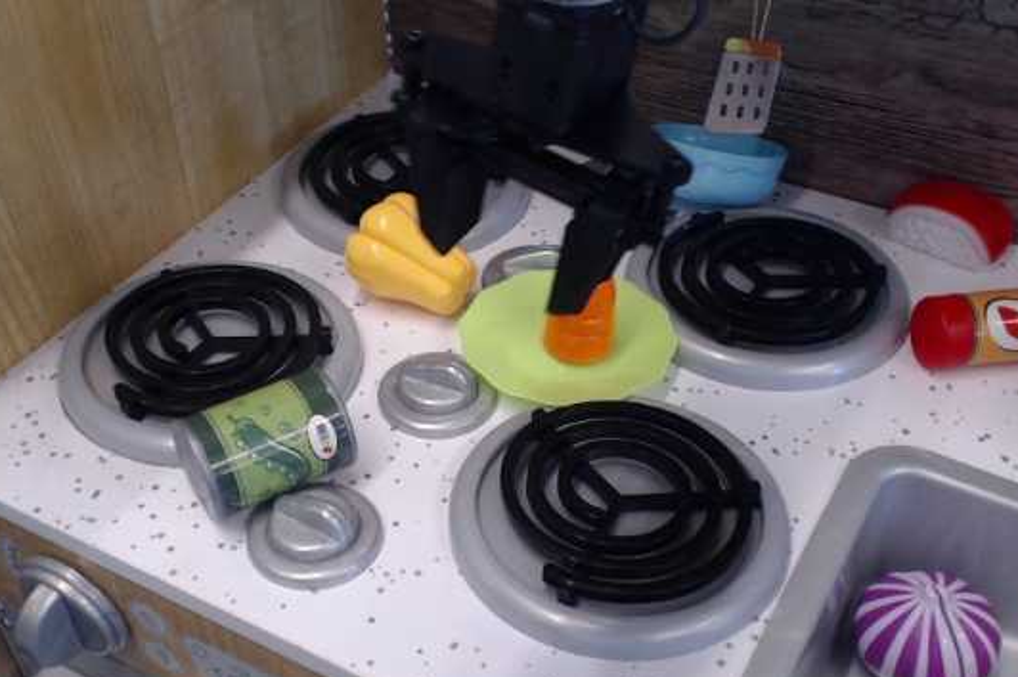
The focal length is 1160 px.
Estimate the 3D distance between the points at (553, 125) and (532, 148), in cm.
2.7
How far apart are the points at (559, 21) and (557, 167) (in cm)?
5.4
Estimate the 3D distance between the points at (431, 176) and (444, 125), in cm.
1.8
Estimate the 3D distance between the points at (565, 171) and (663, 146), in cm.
3.2
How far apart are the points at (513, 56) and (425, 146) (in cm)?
4.9
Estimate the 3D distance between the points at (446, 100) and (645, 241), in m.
0.08
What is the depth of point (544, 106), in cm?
34.0
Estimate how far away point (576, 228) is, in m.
0.36
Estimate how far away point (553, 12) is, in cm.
30.9
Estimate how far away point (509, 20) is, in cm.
32.7
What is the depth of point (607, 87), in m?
0.36
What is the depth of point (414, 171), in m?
0.38
